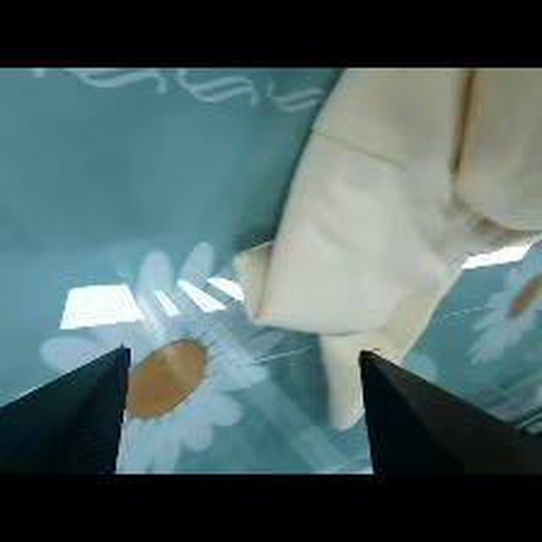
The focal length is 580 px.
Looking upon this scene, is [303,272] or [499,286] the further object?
[499,286]

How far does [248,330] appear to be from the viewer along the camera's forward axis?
25.2 cm

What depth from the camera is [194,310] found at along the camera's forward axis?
0.225 m

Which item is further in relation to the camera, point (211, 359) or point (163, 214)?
point (211, 359)

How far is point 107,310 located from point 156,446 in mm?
82

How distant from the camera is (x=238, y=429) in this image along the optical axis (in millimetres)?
286

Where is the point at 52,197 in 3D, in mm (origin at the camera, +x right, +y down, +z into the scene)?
(-58, -24, 168)

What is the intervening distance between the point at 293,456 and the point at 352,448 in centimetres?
6.1

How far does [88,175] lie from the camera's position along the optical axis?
0.171m

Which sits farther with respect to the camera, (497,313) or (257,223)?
(497,313)

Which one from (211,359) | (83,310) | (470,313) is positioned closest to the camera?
(83,310)

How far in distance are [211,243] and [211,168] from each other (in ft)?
0.097

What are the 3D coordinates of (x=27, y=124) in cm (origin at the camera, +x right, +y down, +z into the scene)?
(-6.0, -4.1, 15.4)

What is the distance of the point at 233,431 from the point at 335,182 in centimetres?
13.3

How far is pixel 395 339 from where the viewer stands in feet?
1.050

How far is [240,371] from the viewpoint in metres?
0.263

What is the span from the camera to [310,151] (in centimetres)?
21.5

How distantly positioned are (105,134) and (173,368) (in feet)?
0.337

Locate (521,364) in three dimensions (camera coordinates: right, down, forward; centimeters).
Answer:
(24.2, 7.6, 52.4)

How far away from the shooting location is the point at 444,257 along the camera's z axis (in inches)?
11.84

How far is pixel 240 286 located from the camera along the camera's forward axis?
0.763ft

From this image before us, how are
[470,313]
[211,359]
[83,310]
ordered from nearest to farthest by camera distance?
[83,310], [211,359], [470,313]

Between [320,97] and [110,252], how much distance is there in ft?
0.307
